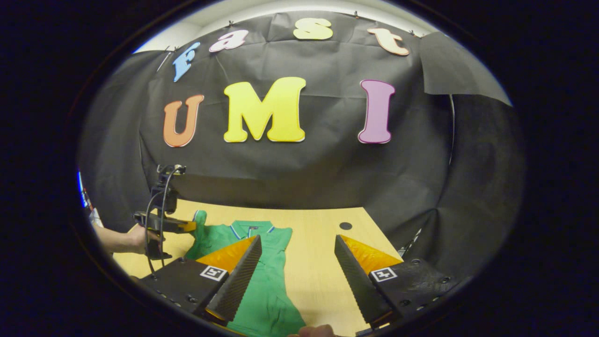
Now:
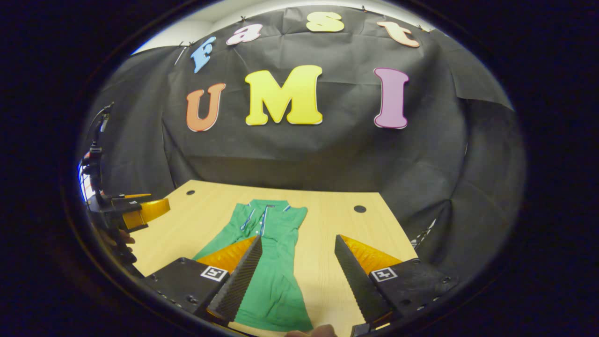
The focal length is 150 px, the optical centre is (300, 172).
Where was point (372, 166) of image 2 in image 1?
[355, 182]
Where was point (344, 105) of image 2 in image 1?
[327, 120]
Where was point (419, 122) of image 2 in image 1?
[403, 135]
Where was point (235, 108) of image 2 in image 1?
[213, 123]
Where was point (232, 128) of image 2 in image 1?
[210, 145]
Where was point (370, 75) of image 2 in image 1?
[356, 87]
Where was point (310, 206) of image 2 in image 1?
[295, 226]
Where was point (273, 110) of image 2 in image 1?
[253, 126]
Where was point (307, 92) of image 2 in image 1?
[289, 107]
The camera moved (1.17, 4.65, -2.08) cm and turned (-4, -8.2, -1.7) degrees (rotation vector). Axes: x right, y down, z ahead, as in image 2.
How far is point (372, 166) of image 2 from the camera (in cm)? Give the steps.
Match in image 1: (355, 182)
Lens distortion: too large to triangulate
Depth by eye ≈ 62.9 cm
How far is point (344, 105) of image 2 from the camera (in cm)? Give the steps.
Match in image 1: (327, 120)
Lens distortion: too large to triangulate
Depth by eye ≈ 52.7 cm
